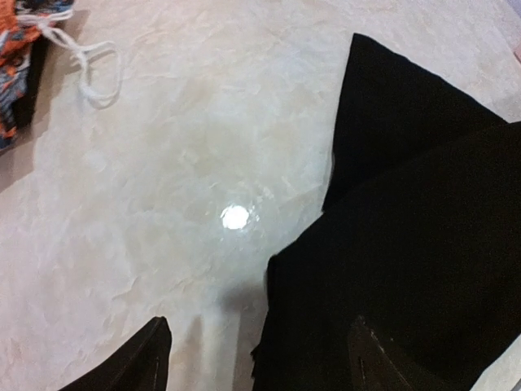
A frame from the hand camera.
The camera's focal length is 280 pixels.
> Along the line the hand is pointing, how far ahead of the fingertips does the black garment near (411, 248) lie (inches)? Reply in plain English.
The along-axis distance from the fingertips to the black garment near (411, 248) works out to 3.0 inches.
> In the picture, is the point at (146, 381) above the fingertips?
No.
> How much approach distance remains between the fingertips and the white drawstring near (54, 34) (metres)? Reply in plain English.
The approach depth from the fingertips to the white drawstring near (54, 34) is about 0.149 metres.
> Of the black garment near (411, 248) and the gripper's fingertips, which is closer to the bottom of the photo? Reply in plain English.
The gripper's fingertips are closer to the bottom edge than the black garment near (411, 248).
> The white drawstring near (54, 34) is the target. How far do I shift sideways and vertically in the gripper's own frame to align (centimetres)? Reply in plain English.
The in-plane displacement from the gripper axis to the white drawstring near (54, 34) amounts to 17.9 centimetres left and 14.0 centimetres up.
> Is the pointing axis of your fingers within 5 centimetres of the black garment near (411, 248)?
no
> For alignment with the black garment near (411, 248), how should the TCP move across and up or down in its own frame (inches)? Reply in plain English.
The sideways and vertical offset from the gripper's axis to the black garment near (411, 248) is 4.2 inches right and 0.8 inches down.
